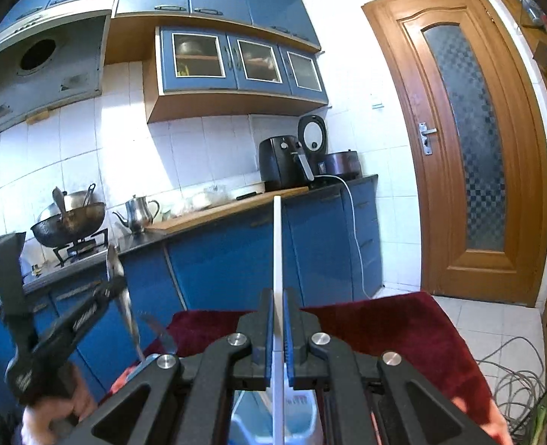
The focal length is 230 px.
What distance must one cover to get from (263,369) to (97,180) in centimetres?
114.1

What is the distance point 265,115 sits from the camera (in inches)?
56.02

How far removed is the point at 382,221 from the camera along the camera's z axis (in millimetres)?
1369

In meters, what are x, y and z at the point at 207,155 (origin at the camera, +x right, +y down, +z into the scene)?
(-0.359, -0.370, 1.193)

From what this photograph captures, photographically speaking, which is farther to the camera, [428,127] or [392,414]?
[428,127]

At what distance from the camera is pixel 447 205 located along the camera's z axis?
997mm

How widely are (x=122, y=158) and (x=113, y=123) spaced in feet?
0.649

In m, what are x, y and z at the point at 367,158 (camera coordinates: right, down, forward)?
(0.589, -0.408, 1.333)

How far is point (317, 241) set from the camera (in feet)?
3.253

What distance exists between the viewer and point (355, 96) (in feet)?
4.091

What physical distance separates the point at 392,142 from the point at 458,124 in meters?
0.437

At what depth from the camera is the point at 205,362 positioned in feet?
0.204

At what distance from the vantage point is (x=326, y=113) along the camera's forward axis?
4.734 feet

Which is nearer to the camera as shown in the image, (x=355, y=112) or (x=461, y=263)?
(x=461, y=263)

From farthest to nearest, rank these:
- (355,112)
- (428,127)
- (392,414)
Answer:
(355,112), (428,127), (392,414)

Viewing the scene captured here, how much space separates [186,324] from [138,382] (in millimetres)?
474

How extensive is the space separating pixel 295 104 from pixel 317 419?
1.472 m

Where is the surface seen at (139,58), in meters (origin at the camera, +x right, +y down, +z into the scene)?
(-0.727, -0.904, 0.863)

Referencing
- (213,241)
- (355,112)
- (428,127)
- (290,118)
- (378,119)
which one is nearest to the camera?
(213,241)

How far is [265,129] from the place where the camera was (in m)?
1.425

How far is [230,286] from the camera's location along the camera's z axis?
2.360 feet

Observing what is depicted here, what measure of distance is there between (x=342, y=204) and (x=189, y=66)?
0.984 metres

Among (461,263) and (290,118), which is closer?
(461,263)
